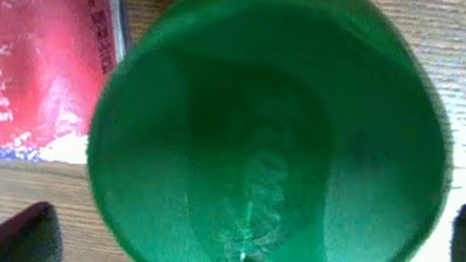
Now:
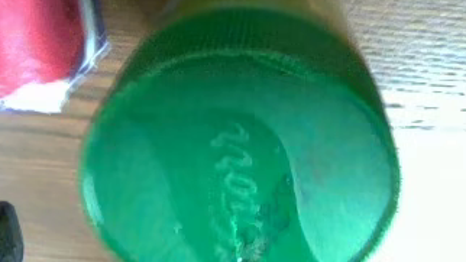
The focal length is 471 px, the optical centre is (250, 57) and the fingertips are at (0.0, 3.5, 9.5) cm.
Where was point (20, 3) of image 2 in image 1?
[61, 59]
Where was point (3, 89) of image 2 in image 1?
[38, 140]
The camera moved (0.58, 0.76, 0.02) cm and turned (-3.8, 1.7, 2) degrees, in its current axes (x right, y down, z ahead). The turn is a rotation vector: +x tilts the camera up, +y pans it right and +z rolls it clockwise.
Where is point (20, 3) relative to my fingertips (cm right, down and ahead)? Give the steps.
In image 1: (61, 59)
Lens distortion: small
Corrected for the turn = (61, 59) rotated by (3.8, -1.7, -2) degrees = (44, 35)
Parallax in y = 35 - 3 = 32 px
Pixels from centre = 35 - 57 = -22 px
Depth = (focal length * move down - pixels from centre * move ahead) / parallax = (471 * 0.76 - (-22) * 0.02) / 32 = (357.96 - (-0.44)) / 32 = 358.4 / 32 = 11.2 cm
Right of the camera = (x - centre x) * depth / focal length = (20 - 250) * 11.2 / 471 = -5.5 cm
Down from the camera = (y - centre y) * depth / focal length = (3 - 57) * 11.2 / 471 = -1.3 cm
Offset = (right, down, depth) - fingertips = (-5.5, -1.3, 11.2) - (0.0, 3.5, 9.5) = (-5.5, -4.8, 1.7) cm
Between the fingers? no
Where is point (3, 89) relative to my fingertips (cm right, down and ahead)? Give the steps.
In image 1: (38, 140)
Lens distortion: small
Corrected for the turn = (38, 140) rotated by (3.8, -1.7, -2) degrees = (26, 117)
Parallax in y = 117 - 89 = 28 px
Pixels from centre = 117 - 57 = 60 px
Depth = (focal length * move down - pixels from centre * move ahead) / parallax = (471 * 0.76 - 60 * 0.02) / 28 = (357.96 - 1.2) / 28 = 356.76 / 28 = 12.7 cm
Right of the camera = (x - centre x) * depth / focal length = (3 - 250) * 12.7 / 471 = -6.7 cm
Down from the camera = (y - centre y) * depth / focal length = (89 - 57) * 12.7 / 471 = 0.9 cm
Offset = (right, down, depth) - fingertips = (-6.7, 0.9, 12.7) - (0.0, 3.5, 9.5) = (-6.7, -2.6, 3.2) cm
Between the fingers? no
